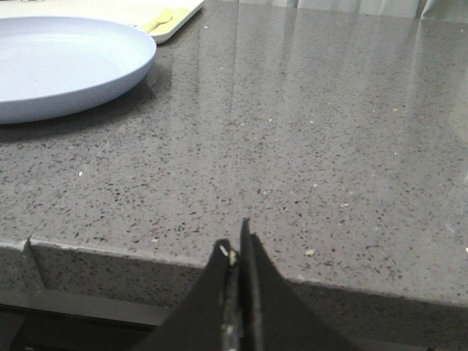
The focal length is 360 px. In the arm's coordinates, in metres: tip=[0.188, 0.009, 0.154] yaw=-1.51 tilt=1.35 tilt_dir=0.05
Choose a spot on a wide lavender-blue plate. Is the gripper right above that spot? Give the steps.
Wide lavender-blue plate: at (59, 66)
Going straight down, the gripper lands at: (237, 346)
Gap right in the image ≈ -0.174 m
Gap up in the image ≈ 0.274 m
Image right, in the arm's axes = (cos(yaw), sin(yaw)) = (cos(-1.51), sin(-1.51)) = (0.061, -0.998)
Image up, in the arm's axes = (-sin(yaw), cos(yaw)) = (0.998, 0.061)
Move = gap right × image right + gap up × image up = -0.174 × (0.061, -0.998) + 0.274 × (0.998, 0.061) = (0.263, 0.190) m
Goal = tip + move = (0.188, 0.009) + (0.263, 0.190) = (0.451, 0.199) m
Length of the move = √(0.263² + 0.190²) = 0.324 m
Lined up (within 0.02 m)? 0.324 ≥ 0.02, so no
